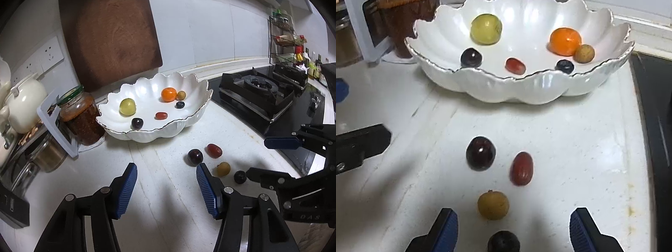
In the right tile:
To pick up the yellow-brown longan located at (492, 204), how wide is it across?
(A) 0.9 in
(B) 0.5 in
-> (A)
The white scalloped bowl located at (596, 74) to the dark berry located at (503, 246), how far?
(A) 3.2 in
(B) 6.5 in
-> (B)
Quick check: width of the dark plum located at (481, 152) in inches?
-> 1.0 in
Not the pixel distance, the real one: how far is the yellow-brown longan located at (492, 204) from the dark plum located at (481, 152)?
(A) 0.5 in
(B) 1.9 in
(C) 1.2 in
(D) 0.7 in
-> (B)
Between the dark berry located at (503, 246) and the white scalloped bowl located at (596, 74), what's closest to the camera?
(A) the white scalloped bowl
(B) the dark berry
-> (B)
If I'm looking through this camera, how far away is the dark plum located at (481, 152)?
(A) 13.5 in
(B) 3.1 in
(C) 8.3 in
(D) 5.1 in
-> (C)
